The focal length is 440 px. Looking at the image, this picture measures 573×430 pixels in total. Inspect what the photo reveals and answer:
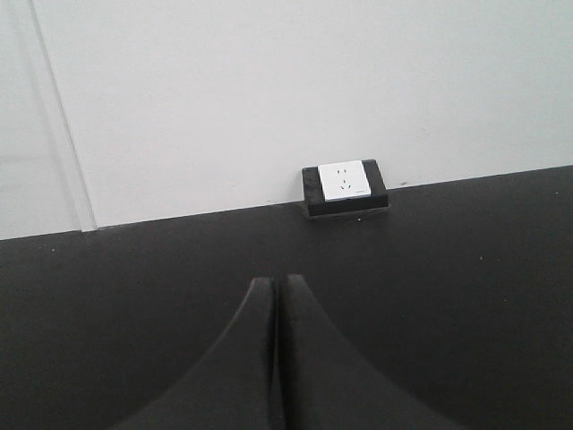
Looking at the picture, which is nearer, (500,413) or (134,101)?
(500,413)

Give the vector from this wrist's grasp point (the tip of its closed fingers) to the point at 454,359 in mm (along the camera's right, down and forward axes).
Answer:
(166, 124, 299)

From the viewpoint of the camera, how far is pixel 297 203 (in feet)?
2.879

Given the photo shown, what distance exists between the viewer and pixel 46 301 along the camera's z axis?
0.614 metres

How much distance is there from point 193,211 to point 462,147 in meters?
0.542

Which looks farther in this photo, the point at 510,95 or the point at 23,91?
the point at 510,95

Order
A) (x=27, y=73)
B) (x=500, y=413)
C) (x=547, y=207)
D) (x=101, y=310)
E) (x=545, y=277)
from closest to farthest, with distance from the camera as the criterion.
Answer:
(x=500, y=413) < (x=545, y=277) < (x=101, y=310) < (x=547, y=207) < (x=27, y=73)

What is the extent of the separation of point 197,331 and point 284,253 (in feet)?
0.671

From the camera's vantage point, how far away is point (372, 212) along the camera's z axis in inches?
30.94

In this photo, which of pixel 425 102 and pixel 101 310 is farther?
pixel 425 102

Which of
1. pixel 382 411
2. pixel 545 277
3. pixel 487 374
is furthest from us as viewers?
pixel 545 277

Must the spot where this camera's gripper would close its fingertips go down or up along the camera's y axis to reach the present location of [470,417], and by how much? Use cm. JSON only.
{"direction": "down", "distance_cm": 14.7}

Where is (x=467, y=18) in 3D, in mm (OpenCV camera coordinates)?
(333, -310, 783)

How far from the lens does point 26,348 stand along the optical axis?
516 mm

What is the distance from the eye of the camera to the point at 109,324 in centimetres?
54.3

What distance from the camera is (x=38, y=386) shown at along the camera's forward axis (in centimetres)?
45.2

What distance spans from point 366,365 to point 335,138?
2.604 feet

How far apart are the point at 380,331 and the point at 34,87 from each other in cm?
69.5

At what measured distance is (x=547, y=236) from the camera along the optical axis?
2.057 feet

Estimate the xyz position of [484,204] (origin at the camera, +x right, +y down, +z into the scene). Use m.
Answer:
(0.352, 0.016, 0.758)

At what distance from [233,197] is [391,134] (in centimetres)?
33.1

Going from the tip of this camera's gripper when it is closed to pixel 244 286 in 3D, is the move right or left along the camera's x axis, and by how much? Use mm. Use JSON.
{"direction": "left", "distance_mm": 43}

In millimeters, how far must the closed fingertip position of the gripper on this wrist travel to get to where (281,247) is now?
573

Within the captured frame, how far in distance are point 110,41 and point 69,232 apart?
14.35 inches

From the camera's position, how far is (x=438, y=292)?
20.75 inches

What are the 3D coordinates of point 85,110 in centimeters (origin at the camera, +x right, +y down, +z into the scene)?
(-34.2, -15.2, 79.8)

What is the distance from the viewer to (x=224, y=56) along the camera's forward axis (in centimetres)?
78.2
